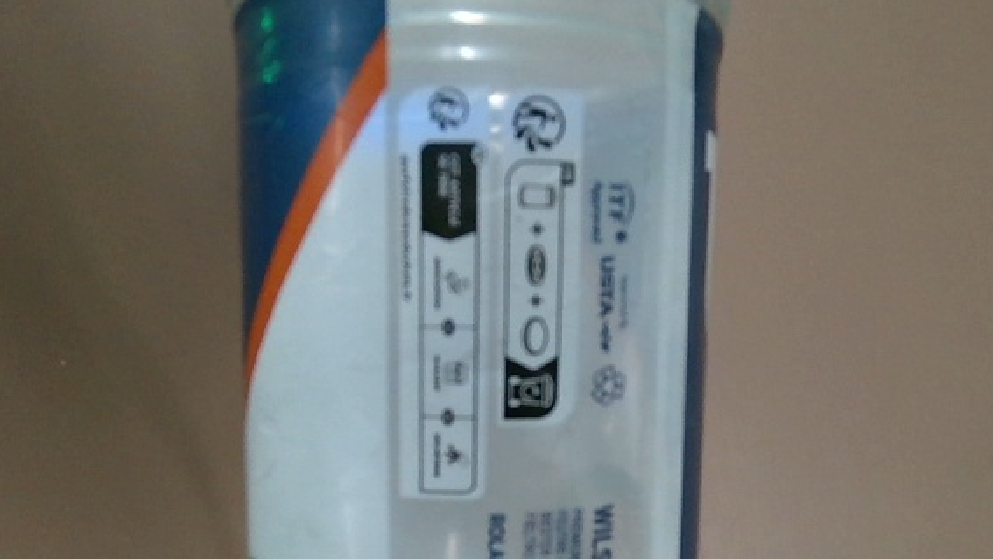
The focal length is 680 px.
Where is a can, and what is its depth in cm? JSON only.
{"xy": [478, 123], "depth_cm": 7.9}
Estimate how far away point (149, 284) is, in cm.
29.3
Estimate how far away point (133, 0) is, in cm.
29.0
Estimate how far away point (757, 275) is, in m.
0.29
